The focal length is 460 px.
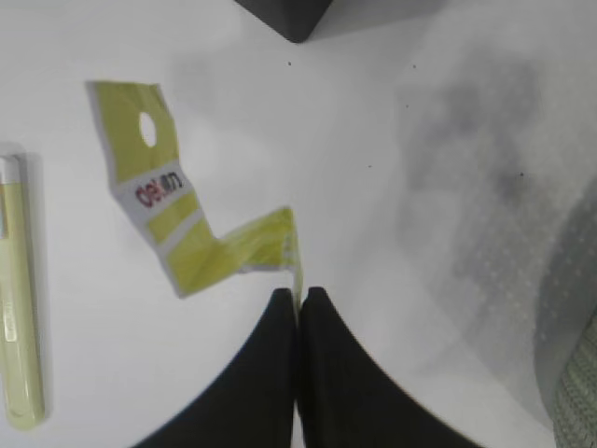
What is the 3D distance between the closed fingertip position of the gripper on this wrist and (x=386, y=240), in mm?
91

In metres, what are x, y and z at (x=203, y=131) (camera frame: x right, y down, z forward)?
(-0.043, -0.034, 0.204)

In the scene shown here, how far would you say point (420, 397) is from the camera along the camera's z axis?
20.7 centimetres

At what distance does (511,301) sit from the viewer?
0.201m

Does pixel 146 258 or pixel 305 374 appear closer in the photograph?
pixel 305 374

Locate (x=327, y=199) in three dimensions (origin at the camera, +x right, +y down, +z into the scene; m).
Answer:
(0.012, -0.003, 0.203)

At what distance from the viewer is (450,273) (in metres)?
0.202

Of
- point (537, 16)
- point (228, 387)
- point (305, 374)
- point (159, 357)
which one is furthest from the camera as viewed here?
point (159, 357)

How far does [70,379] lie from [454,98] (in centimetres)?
21.7

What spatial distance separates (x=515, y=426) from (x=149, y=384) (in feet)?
0.547

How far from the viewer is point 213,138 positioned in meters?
0.204

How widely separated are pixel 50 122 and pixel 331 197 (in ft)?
0.430

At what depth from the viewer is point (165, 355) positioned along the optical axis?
0.214 meters

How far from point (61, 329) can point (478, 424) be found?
0.196 metres

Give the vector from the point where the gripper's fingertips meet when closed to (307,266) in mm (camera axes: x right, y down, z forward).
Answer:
(4, 1, 85)

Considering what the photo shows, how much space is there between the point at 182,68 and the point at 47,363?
15.2 centimetres

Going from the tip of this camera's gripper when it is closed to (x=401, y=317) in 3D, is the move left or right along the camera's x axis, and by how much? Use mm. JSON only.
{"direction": "right", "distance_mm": 46}

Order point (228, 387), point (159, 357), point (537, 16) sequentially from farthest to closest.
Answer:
point (159, 357) > point (537, 16) > point (228, 387)

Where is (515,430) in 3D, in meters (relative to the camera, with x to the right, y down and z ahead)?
(0.095, 0.099, 0.205)

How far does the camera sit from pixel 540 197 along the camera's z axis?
0.644 feet

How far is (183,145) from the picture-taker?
20.5 cm

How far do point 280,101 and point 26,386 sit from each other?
0.176 metres

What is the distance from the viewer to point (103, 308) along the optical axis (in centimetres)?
21.4

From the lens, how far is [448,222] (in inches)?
7.88

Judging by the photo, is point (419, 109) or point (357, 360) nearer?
point (357, 360)

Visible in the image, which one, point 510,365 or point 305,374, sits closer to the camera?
point 305,374

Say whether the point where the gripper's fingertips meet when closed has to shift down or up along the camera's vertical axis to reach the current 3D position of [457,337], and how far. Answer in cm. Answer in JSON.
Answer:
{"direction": "down", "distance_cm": 3.2}
